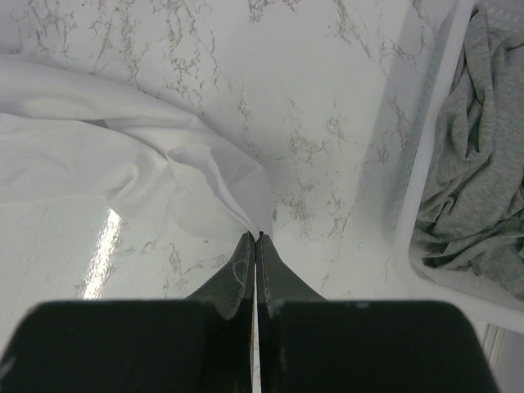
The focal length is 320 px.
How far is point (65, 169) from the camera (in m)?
0.326
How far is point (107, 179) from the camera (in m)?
0.324
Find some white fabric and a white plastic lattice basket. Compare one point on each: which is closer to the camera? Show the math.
White fabric: pixel (162, 169), depth ≈ 32.2 cm
White plastic lattice basket: pixel (476, 295), depth ≈ 27.7 cm
Depths: 27.7 < 32.2
Closer to the camera: white plastic lattice basket
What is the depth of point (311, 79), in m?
0.369
